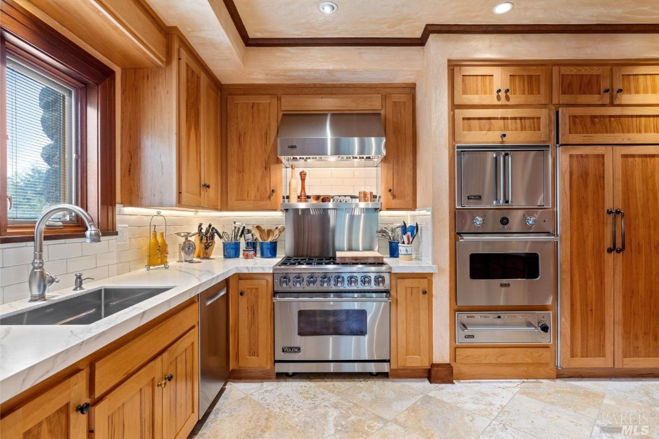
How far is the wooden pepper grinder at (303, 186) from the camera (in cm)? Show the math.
Opposite edges: (302, 170), (302, 202)
True size ≈ 29.3 cm
Size in the image = 202 − 170 = 32 px
Focal length ≈ 320 px
Depth = focal length × true size ÷ size in the image = 320 × 29.3 ÷ 32 = 293.0 cm
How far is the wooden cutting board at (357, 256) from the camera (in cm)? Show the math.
Opposite edges: (335, 257), (383, 257)
True size ≈ 37.8 cm
Size in the image = 383 − 335 = 48 px
Depth = focal length × true size ÷ size in the image = 320 × 37.8 ÷ 48 = 252.0 cm
